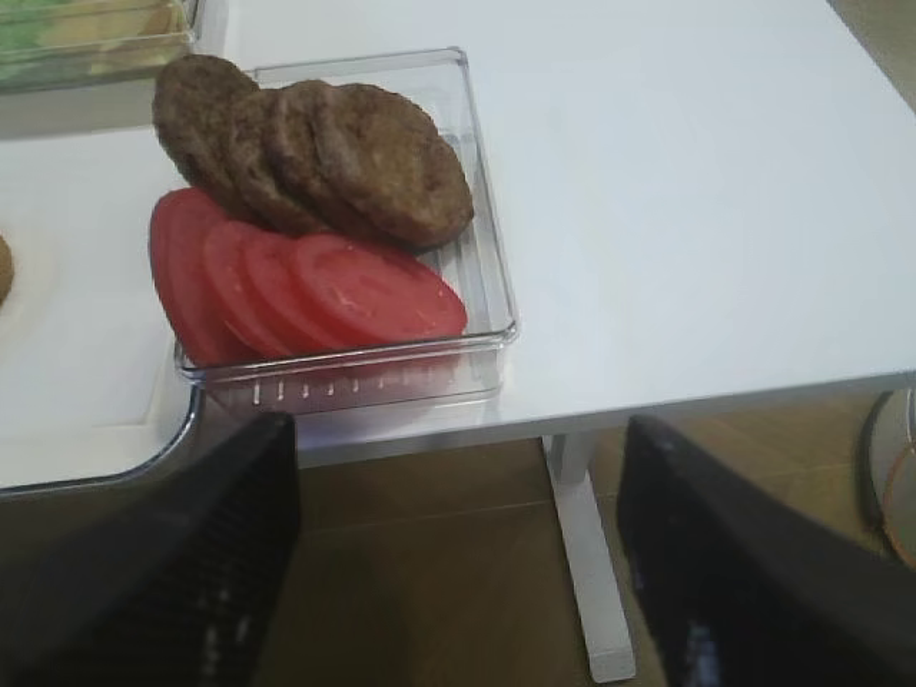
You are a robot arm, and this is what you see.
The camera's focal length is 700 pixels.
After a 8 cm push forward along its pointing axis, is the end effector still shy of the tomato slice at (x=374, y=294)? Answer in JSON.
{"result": true}
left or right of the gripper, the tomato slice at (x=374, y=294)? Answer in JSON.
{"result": "left"}
